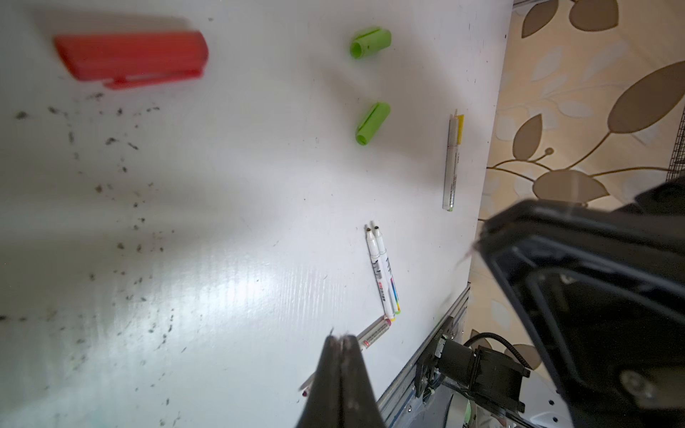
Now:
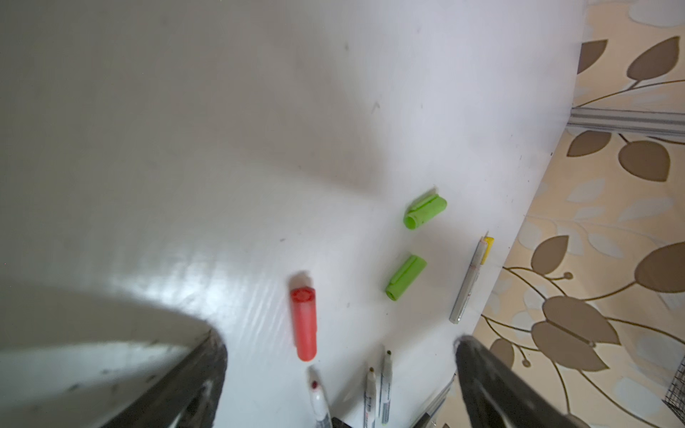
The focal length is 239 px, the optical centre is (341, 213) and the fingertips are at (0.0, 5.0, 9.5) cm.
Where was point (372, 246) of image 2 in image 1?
[323, 72]
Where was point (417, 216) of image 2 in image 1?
[362, 41]
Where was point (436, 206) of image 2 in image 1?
[380, 36]
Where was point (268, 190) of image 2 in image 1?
out of view
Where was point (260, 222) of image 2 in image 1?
out of view
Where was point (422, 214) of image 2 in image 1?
[366, 39]
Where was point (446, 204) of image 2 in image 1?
[390, 38]
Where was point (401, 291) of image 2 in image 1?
[372, 134]
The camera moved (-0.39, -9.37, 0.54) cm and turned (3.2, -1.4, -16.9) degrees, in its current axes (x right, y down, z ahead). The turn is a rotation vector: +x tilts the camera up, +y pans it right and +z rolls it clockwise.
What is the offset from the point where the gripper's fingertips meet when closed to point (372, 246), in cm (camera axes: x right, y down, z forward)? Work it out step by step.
In image 1: (323, 72)
Lens distortion: small
Without the rotation = (323, 72) rotated by (-3.2, 1.4, 16.9) degrees = (368, 91)
Parallax in y = 91 - 246 = -155 px
Pixels from centre = 91 - 213 = -122 px
Depth = (focal length * move down - pixels from centre * move ahead) / parallax = (239 * (-9.37) - (-122) * 0.54) / (-155) = (-2239.43 - (-65.88)) / (-155) = -2173.55 / (-155) = 14.0 cm
Right of the camera = (x - centre x) * depth / focal length = (372 - 341) * 14.0 / 239 = 1.8 cm
Down from the camera = (y - centre y) * depth / focal length = (246 - 213) * 14.0 / 239 = 1.9 cm
From the fingertips = (right, down, depth) - fingertips = (1.8, 1.9, 14.0) - (0.0, 5.0, 9.5) = (1.8, -3.1, 4.5) cm
Between the fingers? no
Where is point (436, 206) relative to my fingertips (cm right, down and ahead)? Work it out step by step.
In image 1: (380, 36)
Lens distortion: small
Without the rotation = (380, 36) rotated by (-3.2, 1.4, 16.9) degrees = (431, 74)
Parallax in y = 74 - 206 = -132 px
Pixels from centre = 74 - 213 = -139 px
Depth = (focal length * move down - pixels from centre * move ahead) / parallax = (239 * (-9.37) - (-139) * 0.54) / (-132) = (-2239.43 - (-75.06)) / (-132) = -2164.37 / (-132) = 16.4 cm
Right of the camera = (x - centre x) * depth / focal length = (436 - 341) * 16.4 / 239 = 6.5 cm
Down from the camera = (y - centre y) * depth / focal length = (206 - 213) * 16.4 / 239 = -0.5 cm
From the fingertips = (right, down, depth) - fingertips = (6.5, -0.5, 16.4) - (0.0, 5.0, 9.5) = (6.5, -5.5, 6.9) cm
Between the fingers? no
